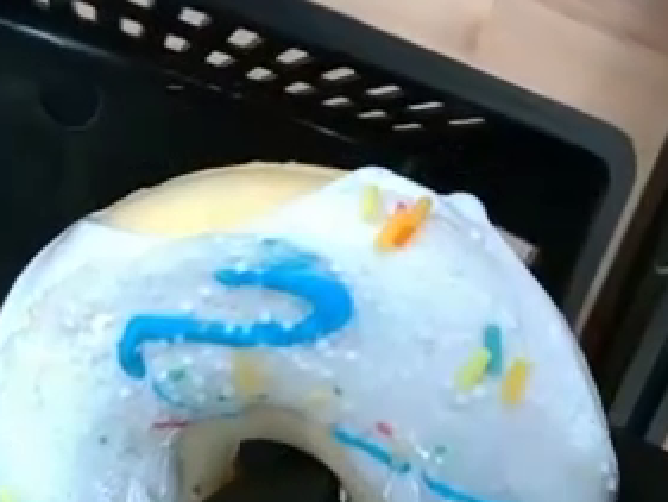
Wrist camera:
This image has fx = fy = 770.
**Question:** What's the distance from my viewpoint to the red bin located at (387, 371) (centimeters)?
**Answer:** No red bin in this image

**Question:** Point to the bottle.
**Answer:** Not found

